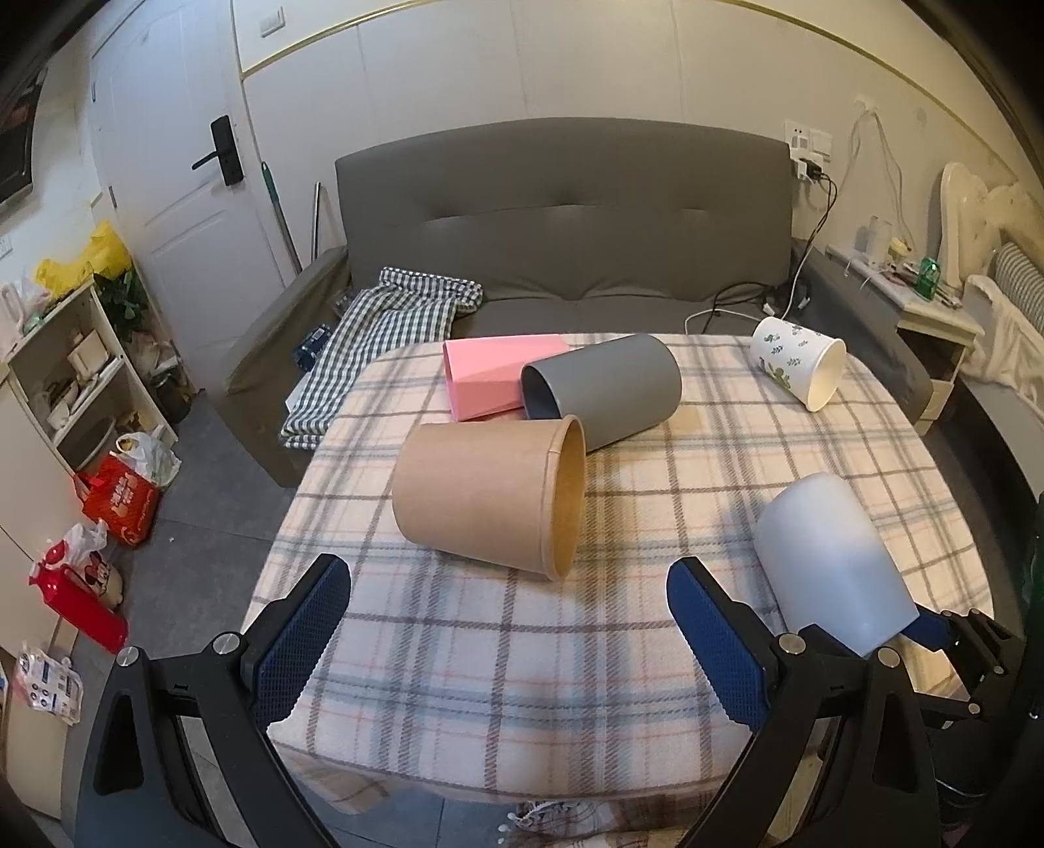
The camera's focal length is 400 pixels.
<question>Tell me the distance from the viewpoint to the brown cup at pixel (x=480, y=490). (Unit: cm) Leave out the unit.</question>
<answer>18.2</answer>
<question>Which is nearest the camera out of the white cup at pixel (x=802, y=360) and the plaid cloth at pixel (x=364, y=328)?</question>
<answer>white cup</answer>
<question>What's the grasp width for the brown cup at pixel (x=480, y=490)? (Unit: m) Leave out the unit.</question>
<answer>0.070</answer>
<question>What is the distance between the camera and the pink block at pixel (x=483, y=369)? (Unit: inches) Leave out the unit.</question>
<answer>11.2</answer>
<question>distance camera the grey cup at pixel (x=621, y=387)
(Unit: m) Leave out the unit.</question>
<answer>0.250</answer>
